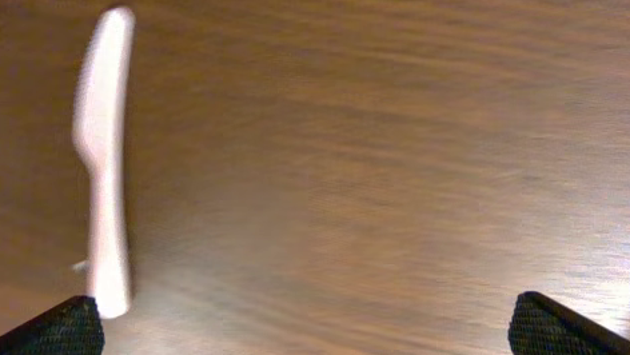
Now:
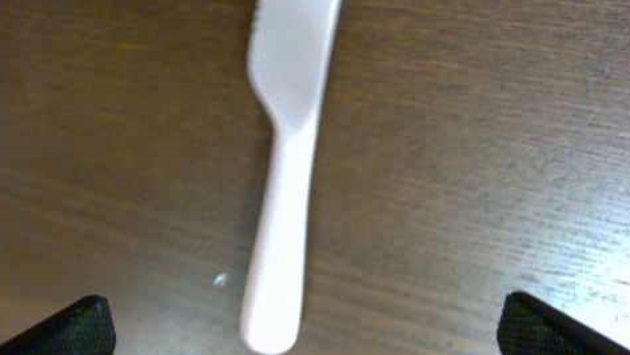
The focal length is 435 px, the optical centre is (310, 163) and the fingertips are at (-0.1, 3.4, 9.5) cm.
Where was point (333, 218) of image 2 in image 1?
[142, 227]
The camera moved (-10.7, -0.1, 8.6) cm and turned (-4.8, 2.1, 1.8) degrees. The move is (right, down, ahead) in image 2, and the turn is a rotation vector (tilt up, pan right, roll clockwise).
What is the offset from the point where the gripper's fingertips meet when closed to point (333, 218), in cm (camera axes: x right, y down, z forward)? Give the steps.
Same point in image 1: (142, 227)
Lens distortion: small
Without the rotation = (142, 227) rotated by (4.8, -2.1, -1.8) degrees = (127, 196)
Shift in x = 127 - 333 = -206 px
Pixels from centre = 127 - 310 = -183 px
Depth = (focal length · move right - pixels from centre · move ahead) / shift = (435 · (-10.7) - (-183) · 8.6) / (-206) = (-4654.5 - (-1573.8)) / (-206) = -3080.7 / (-206) = 15.0 cm
Right of the camera = (x - centre x) · depth / focal length = (333 - 310) · 15.0 / 435 = 0.8 cm
Down from the camera = (y - centre y) · depth / focal length = (218 - 163) · 15.0 / 435 = 1.9 cm
Offset = (right, down, depth) - fingertips = (0.8, 1.9, 15.0) - (-0.1, 3.4, 9.5) = (0.9, -1.5, 5.5) cm
Would closing now pinch that exact spot? no
